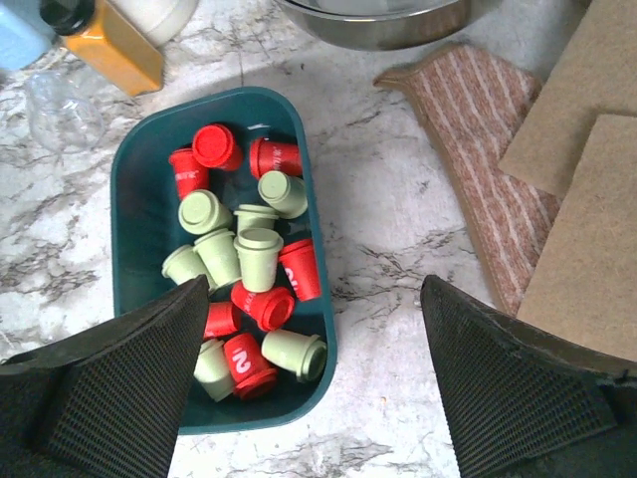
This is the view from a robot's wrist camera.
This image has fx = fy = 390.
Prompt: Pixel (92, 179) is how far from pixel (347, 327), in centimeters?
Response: 30.3 cm

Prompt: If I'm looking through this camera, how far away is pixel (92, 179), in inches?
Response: 15.8 in

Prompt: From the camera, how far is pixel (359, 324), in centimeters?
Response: 31.0 cm

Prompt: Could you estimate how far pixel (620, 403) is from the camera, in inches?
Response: 2.0 in

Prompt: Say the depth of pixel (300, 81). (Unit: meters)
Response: 0.362 m

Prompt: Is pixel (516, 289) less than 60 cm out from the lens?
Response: yes

